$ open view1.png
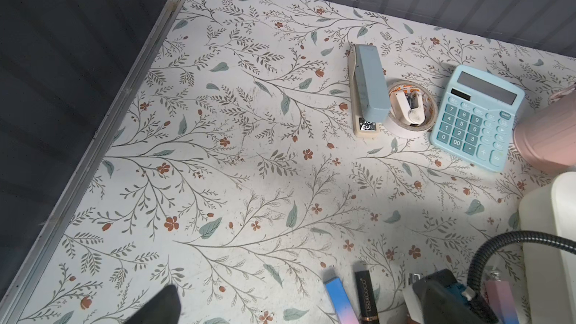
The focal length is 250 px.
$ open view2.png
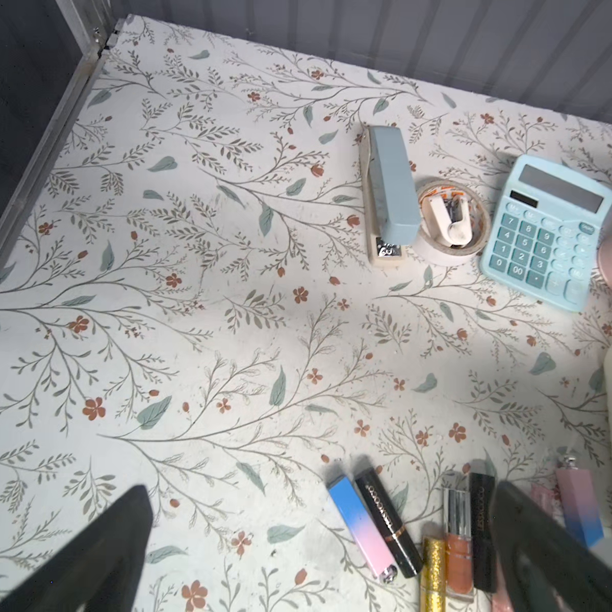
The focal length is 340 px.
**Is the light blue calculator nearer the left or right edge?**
Right.

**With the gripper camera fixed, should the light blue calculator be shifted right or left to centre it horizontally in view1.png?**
Left.

